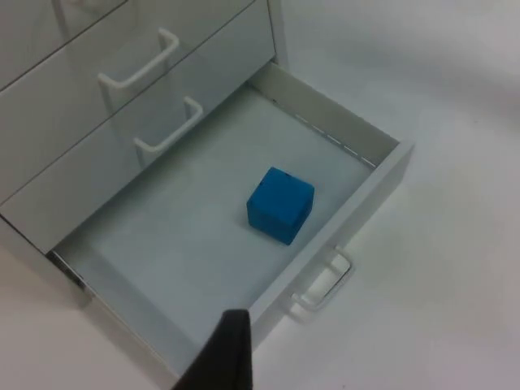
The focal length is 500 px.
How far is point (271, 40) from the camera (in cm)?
53.0
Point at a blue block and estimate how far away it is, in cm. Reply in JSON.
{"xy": [280, 202], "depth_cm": 47.7}
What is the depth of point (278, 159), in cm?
58.7
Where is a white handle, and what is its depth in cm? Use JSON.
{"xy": [172, 40], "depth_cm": 40.9}
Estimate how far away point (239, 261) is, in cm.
52.1
